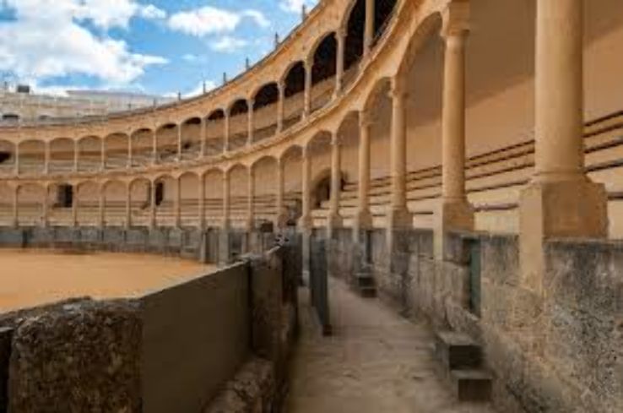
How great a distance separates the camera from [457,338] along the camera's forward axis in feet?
22.6

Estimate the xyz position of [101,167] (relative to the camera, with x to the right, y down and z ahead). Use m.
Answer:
(-15.07, -2.79, 46.88)

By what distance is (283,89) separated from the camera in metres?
31.4

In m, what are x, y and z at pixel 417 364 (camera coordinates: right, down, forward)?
(1.23, 1.83, 7.55)

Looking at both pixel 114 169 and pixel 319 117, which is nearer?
pixel 319 117

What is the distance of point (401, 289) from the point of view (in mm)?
11539

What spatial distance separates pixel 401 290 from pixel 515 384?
604 centimetres

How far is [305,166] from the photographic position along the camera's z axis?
2586 centimetres

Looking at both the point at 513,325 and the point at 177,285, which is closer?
the point at 177,285

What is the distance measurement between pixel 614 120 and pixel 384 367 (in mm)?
6806

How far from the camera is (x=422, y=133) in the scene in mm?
23031

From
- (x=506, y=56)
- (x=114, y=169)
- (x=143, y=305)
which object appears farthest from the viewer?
(x=114, y=169)

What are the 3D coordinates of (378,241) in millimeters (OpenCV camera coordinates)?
(1427, 736, 13867)

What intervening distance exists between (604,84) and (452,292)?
7.03 m

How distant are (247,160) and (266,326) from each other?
28640mm

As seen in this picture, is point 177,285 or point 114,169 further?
point 114,169

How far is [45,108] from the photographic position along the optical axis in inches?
2441

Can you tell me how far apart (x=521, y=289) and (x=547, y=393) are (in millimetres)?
947

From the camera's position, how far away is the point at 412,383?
6.82 m

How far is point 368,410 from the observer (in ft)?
19.7

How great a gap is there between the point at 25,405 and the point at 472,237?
18.6 ft

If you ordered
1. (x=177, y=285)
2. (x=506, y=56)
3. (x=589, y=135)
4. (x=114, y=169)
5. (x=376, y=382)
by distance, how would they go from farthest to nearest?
(x=114, y=169) → (x=506, y=56) → (x=589, y=135) → (x=376, y=382) → (x=177, y=285)

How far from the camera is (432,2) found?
35.5 ft
